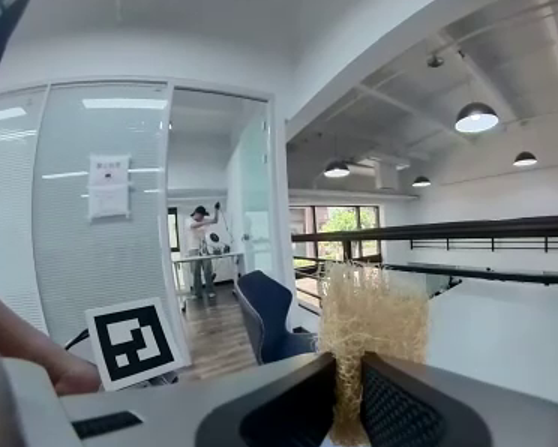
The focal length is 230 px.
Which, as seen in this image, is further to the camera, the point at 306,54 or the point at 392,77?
the point at 392,77

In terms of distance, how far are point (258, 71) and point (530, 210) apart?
21.617 ft

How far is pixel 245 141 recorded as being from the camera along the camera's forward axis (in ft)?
9.204

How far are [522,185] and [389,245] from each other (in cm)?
456.2

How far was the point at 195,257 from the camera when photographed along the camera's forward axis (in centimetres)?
391.5

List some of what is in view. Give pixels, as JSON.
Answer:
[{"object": "sponge", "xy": [365, 323]}]

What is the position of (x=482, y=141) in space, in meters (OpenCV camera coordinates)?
(5.343, -2.482, 4.427)

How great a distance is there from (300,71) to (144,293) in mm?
2510

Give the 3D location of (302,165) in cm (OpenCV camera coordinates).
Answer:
(53.0, -142.3, 556.4)

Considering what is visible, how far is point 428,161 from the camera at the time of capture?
20.021ft

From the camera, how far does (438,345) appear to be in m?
0.321

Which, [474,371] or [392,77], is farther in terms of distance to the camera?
[392,77]

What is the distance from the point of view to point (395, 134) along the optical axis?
17.347 feet

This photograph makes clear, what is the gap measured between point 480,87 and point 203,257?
19.641 feet

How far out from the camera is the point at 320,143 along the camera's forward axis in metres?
5.613

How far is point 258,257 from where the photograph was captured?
2.659 m

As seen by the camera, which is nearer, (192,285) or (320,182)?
(192,285)

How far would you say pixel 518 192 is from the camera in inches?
144.98
